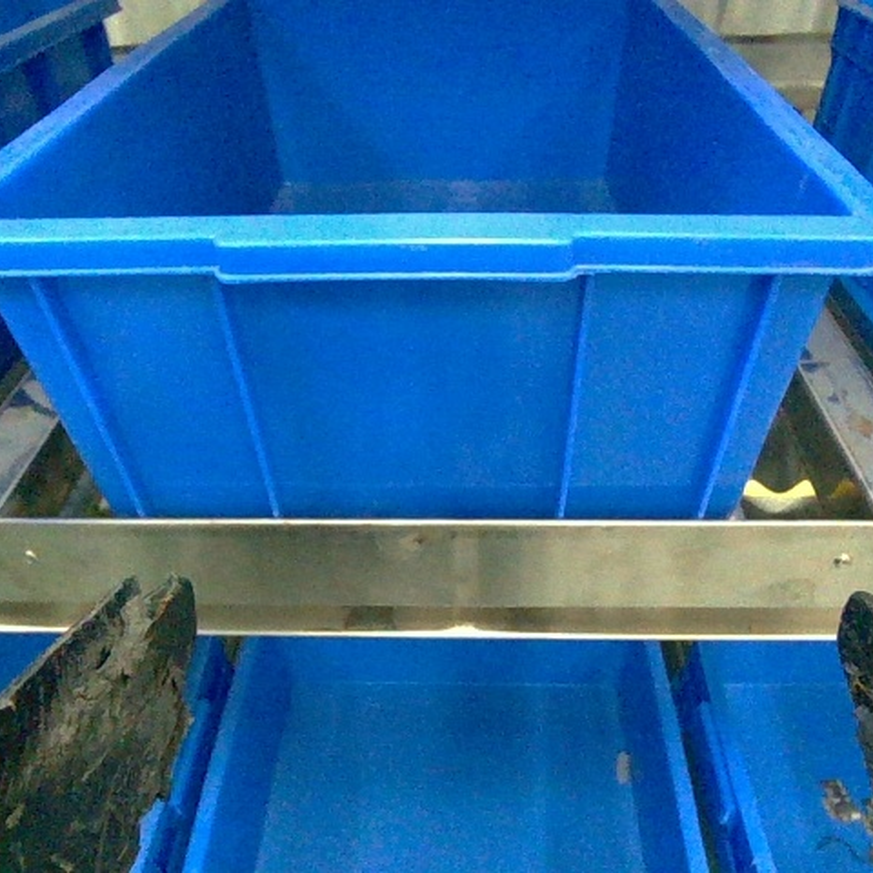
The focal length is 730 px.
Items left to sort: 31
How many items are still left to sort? There are 31 items left to sort.
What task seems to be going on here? A gripper seems to be positioned in front of a rack of bins, perhaps to pick something up or put something away.
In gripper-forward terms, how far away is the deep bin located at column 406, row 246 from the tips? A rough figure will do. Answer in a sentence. The gripper's remaining advance to be level with the deep bin located at column 406, row 246 is 163 mm.
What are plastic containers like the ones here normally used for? storing and sorting items
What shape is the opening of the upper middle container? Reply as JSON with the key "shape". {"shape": "rectangular"}
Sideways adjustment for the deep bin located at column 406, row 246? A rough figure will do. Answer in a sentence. The off-center distance of the deep bin located at column 406, row 246 from the gripper centerline is 26 mm to the left.
